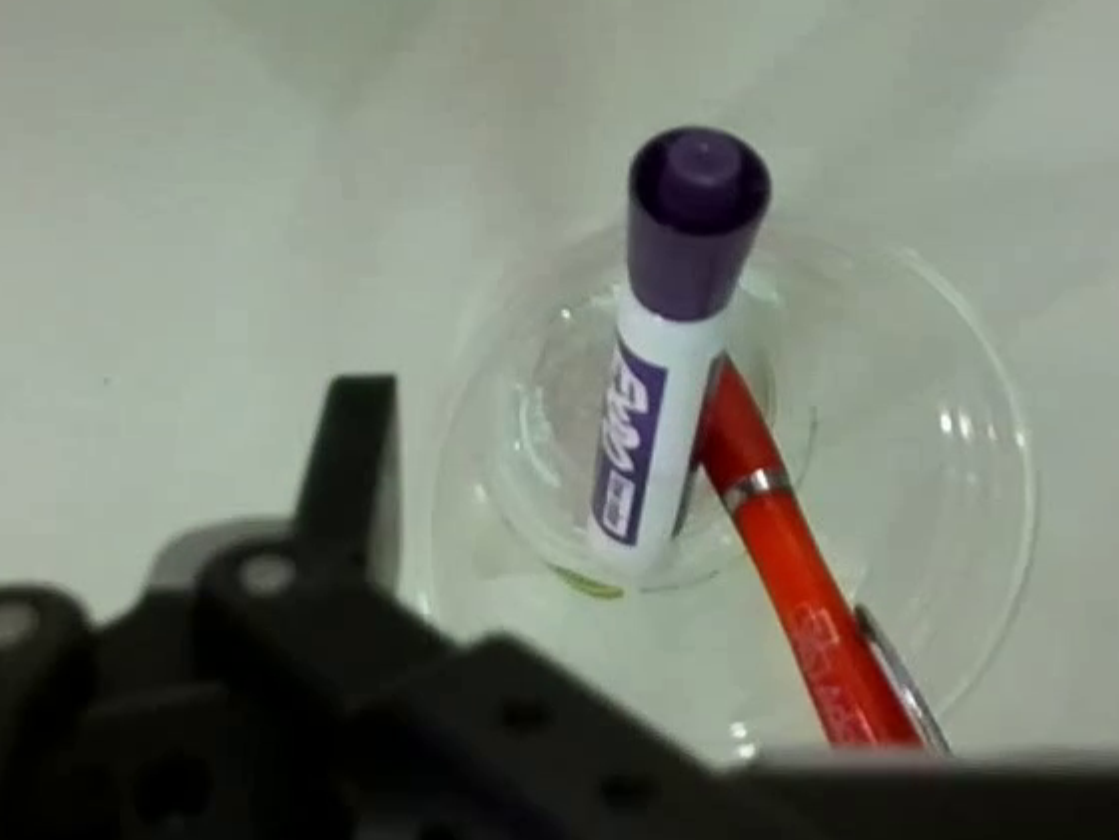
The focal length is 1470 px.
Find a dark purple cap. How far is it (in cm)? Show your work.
Pixel: (694, 175)
Opposite edges: (630, 222), (758, 227)
Apparent size = √((758 - 630)² + (227 - 222)²) = 128 px
Actual size ≈ 1.6 cm
Depth = focal length × actual size / apparent size = 1470 × 1.6 / 128 = 18.4 cm
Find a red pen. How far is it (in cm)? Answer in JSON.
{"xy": [854, 695], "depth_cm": 22.7}
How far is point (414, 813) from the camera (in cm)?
9.2
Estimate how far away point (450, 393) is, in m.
0.286
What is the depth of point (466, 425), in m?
0.287
